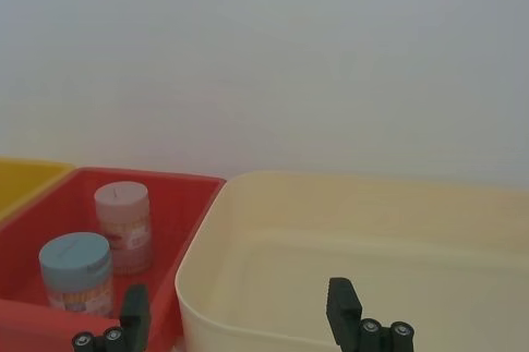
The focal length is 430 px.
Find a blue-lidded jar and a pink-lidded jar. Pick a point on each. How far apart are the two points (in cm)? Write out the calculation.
Blue-lidded jar: at (77, 272), depth ~ 29.7 cm
Pink-lidded jar: at (122, 223), depth ~ 38.6 cm
Difference in the image plane ~ 3.1 cm
Depth difference = 38.6 - 29.7 = 8.9 cm
Distance = sqrt(difference in the image plane**2 + depth difference**2) = sqrt(3.1**2 + 8.9**2) = 9.4 cm
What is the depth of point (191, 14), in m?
0.466
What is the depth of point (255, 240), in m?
0.470
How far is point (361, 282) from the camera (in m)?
0.411
